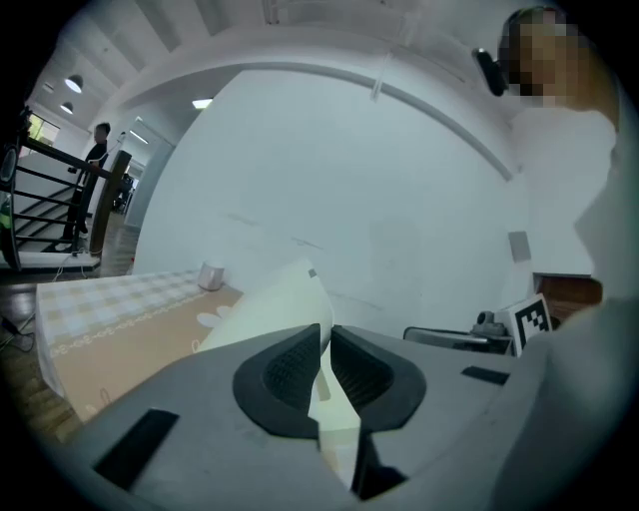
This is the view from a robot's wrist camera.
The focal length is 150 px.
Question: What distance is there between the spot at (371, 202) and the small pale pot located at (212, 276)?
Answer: 676 mm

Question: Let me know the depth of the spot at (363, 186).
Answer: 600 mm

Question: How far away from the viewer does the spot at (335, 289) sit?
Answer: 586 mm

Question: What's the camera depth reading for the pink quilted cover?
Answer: not in view

